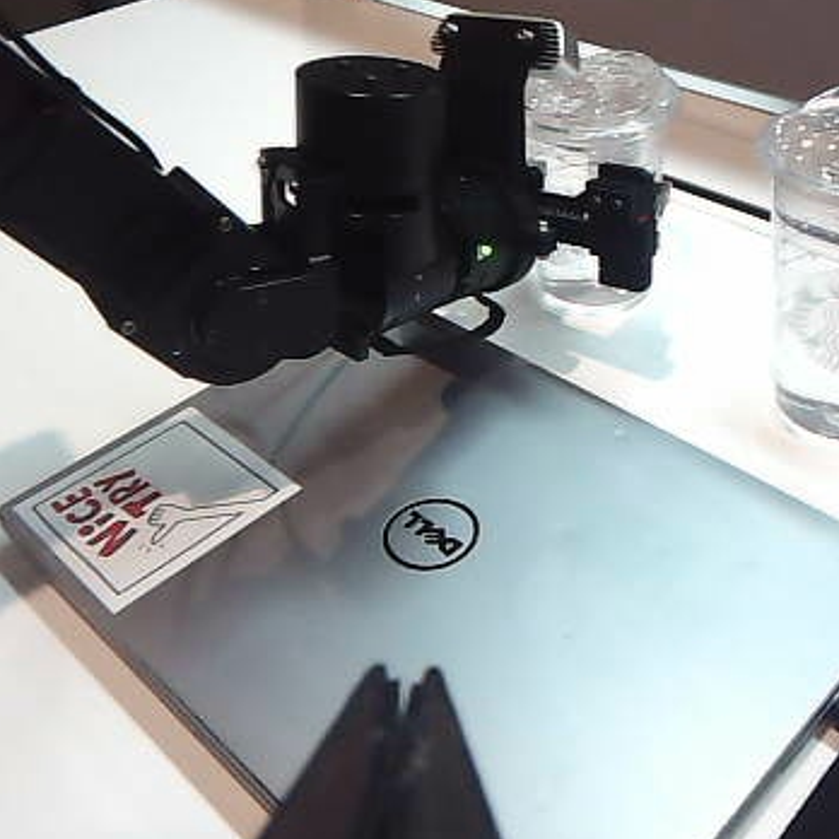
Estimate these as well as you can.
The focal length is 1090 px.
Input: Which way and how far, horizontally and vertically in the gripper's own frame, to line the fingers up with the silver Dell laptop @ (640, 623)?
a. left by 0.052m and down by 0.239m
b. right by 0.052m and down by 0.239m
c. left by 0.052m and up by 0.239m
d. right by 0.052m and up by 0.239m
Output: b
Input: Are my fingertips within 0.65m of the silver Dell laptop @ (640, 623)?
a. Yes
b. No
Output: a
